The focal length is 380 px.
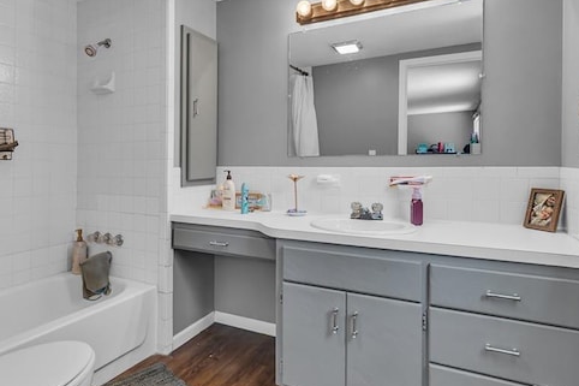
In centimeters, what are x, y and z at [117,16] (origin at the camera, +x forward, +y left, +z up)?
(241, 114, 116)

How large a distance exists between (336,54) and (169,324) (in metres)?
1.94

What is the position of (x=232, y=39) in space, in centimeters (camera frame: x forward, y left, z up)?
(261, 40, 108)

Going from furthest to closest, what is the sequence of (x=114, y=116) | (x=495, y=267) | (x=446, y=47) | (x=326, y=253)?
(x=114, y=116), (x=446, y=47), (x=326, y=253), (x=495, y=267)

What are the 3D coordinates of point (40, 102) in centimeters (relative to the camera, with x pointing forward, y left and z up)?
(238, 164, 59)

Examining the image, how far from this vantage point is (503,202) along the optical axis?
6.43 ft

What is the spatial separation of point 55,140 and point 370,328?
2.32 meters

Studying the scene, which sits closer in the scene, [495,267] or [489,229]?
[495,267]

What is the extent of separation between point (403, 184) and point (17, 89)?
2389 mm

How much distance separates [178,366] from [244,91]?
1.78 m

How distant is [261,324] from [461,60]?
2017mm

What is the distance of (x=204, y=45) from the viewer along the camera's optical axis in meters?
2.47

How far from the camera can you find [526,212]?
189 centimetres

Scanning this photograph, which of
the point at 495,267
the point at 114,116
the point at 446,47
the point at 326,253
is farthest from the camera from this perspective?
the point at 114,116

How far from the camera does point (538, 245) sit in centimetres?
143

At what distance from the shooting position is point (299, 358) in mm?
1779

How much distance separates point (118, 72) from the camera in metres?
2.41

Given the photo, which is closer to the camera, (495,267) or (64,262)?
(495,267)

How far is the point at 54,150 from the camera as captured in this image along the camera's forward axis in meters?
2.49

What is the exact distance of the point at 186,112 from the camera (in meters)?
2.36

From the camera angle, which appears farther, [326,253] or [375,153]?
[375,153]

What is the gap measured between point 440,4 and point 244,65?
124 centimetres

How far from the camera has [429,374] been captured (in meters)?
1.53
